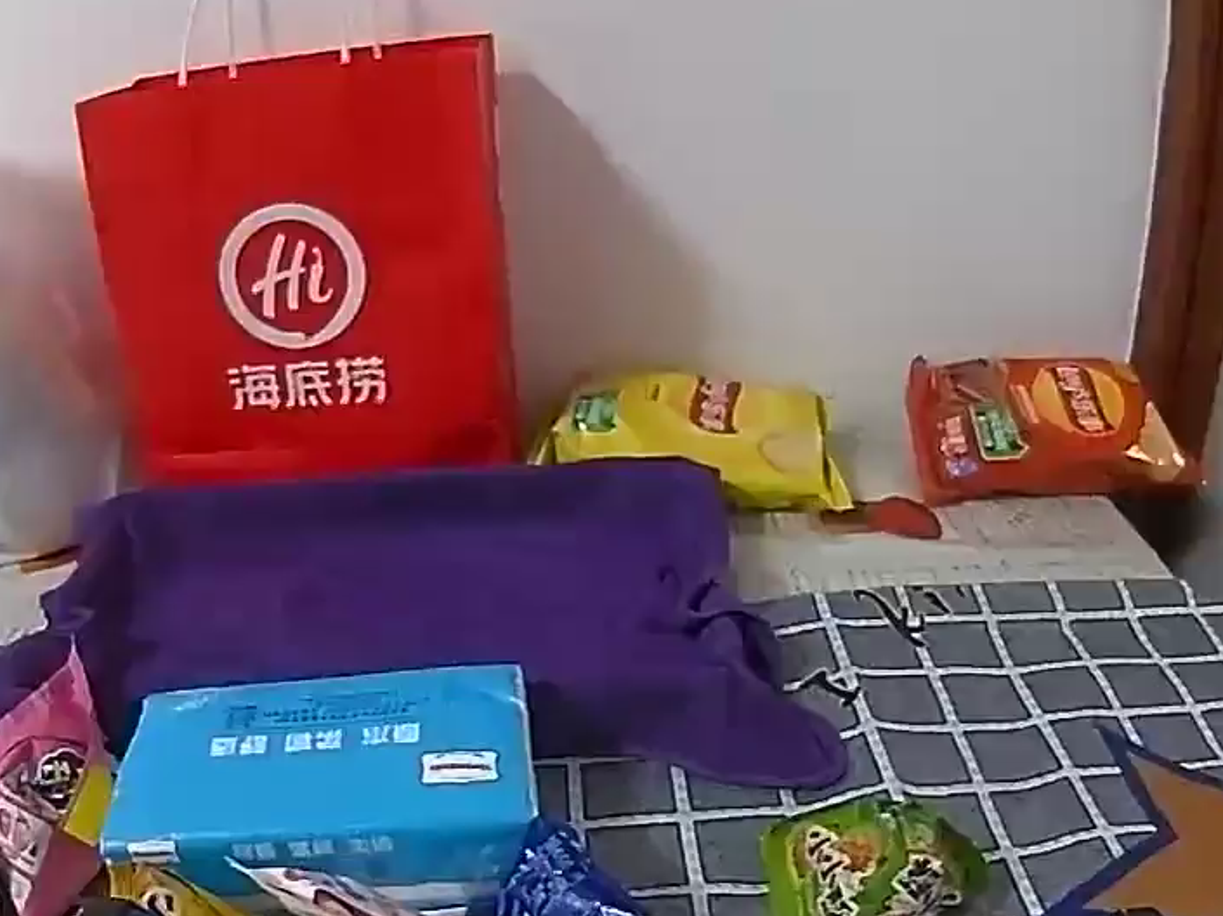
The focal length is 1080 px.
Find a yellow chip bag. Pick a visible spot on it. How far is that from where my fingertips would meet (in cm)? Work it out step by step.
Where the fingertips would meet: pixel (632, 900), depth ≈ 12.9 cm
Yellow chip bag: pixel (762, 438), depth ≈ 63.7 cm
Ahead = object depth - fingertip depth = 63.7 - 12.9 = 50.8 cm
Right of the fingertips ≈ 8.2 cm
Down from the fingertips ≈ -13.7 cm
Total distance = sqrt(ahead^2 + right^2 + down^2) = sqrt(50.8^2 + 8.2^2 + (-13.7)^2) = 53.3 cm
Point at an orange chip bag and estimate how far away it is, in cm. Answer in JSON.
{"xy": [994, 422], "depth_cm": 65.3}
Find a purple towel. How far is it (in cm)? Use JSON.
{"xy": [588, 578], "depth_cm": 56.1}
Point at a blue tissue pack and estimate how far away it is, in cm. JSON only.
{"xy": [396, 783], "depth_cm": 35.9}
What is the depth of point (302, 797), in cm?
35.4
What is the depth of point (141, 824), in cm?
34.2
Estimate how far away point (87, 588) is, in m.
0.514
